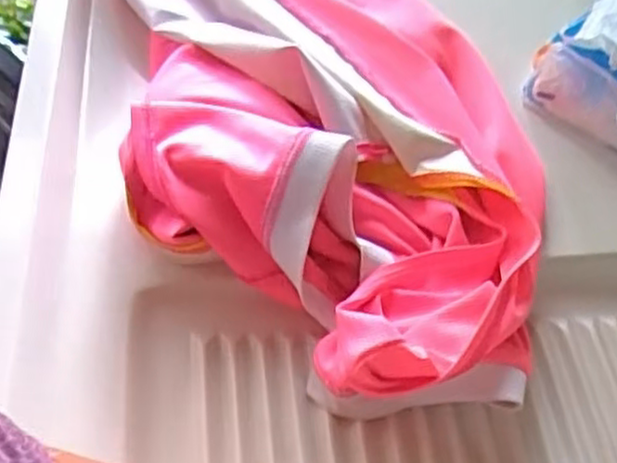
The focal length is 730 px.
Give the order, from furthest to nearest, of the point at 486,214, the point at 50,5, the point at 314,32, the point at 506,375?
1. the point at 50,5
2. the point at 314,32
3. the point at 486,214
4. the point at 506,375

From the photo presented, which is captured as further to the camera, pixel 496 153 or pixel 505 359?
pixel 496 153

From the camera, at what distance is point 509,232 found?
0.417 metres

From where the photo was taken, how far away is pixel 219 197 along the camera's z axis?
0.389m

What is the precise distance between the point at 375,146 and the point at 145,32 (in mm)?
197

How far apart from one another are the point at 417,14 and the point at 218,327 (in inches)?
10.76

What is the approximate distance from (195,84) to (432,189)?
0.514 ft

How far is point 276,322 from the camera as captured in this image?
0.405 meters

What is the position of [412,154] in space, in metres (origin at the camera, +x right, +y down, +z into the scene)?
(0.062, -0.046, 0.439)

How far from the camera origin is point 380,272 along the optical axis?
398 mm

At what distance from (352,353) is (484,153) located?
7.10 inches

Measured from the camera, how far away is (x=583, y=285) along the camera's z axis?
1.441 ft

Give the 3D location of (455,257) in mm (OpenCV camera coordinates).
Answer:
(81, 14, 406)

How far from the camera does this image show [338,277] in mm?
416

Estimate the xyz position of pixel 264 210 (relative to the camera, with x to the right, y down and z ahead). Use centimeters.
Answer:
(-2.2, -1.1, 38.1)

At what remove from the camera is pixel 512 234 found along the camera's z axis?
0.416 m

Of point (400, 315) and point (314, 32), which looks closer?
point (400, 315)

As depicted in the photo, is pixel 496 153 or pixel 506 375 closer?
pixel 506 375

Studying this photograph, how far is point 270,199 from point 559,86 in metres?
0.228

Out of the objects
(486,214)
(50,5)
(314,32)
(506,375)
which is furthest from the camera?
(50,5)

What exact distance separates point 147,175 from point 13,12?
1423mm

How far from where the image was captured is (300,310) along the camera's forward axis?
0.406m

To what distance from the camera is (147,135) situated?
40.2cm
